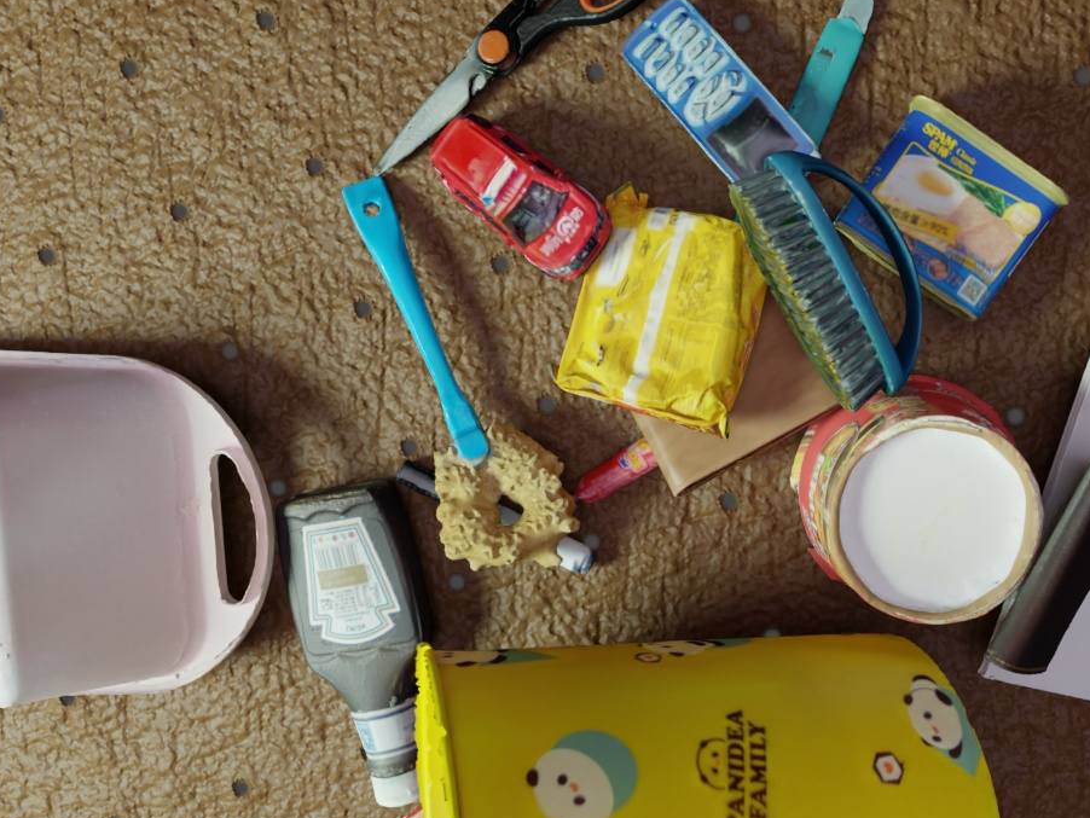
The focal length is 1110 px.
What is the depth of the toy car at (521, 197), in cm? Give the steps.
Edge pixels: (443, 127), (596, 257)
Real size parallel to the image plane ≈ 11.2 cm
Apparent size = √((596 − 443)² + (257 − 127)²) = 201 px
Distance from the camera = focal length × real size / apparent size = 1110 × 11.2 / 201 = 61.9 cm
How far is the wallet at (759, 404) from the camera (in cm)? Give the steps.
Edge pixels: (650, 447), (805, 351)
Real size parallel to the image plane ≈ 10.5 cm
Apparent size = √((805 − 650)² + (447 − 351)²) = 182 px
Distance from the camera = focal length × real size / apparent size = 1110 × 10.5 / 182 = 64.0 cm
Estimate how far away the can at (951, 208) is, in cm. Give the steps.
Edge pixels: (876, 159), (1020, 260)
Real size parallel to the image plane ≈ 9.8 cm
Apparent size = √((1020 − 876)² + (260 − 159)²) = 176 px
Distance from the camera = focal length × real size / apparent size = 1110 × 9.8 / 176 = 61.8 cm
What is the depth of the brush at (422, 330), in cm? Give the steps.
Edge pixels: (349, 184), (567, 570)
Real size parallel to the image plane ≈ 25.8 cm
Apparent size = √((567 − 349)² + (570 − 184)²) = 443 px
Distance from the camera = focal length × real size / apparent size = 1110 × 25.8 / 443 = 64.6 cm
